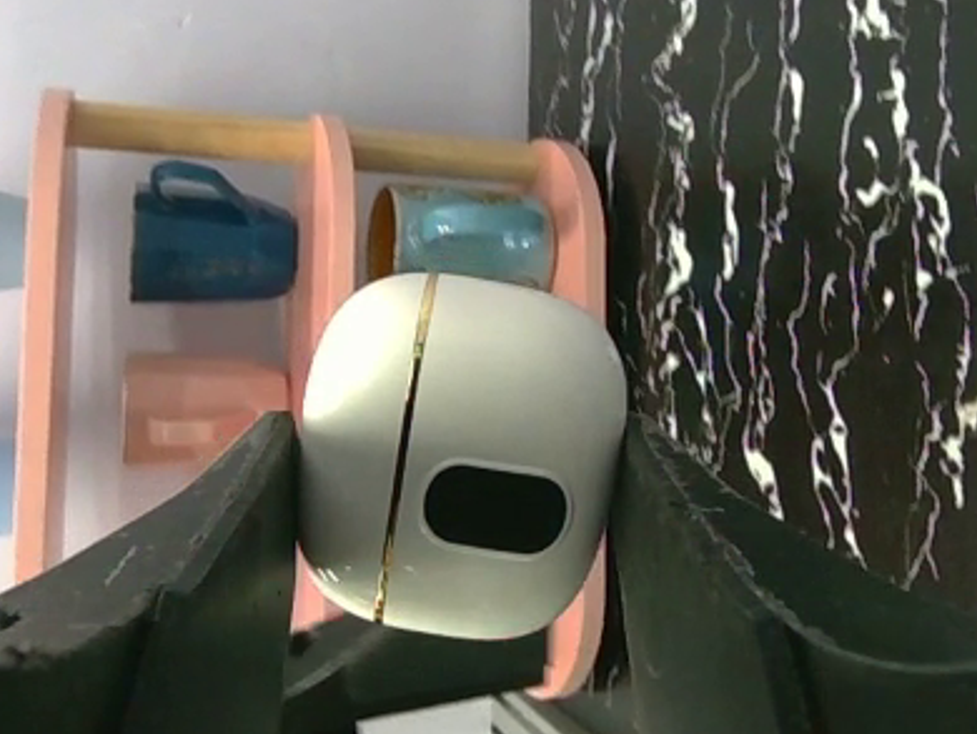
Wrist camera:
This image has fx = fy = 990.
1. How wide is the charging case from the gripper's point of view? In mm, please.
42
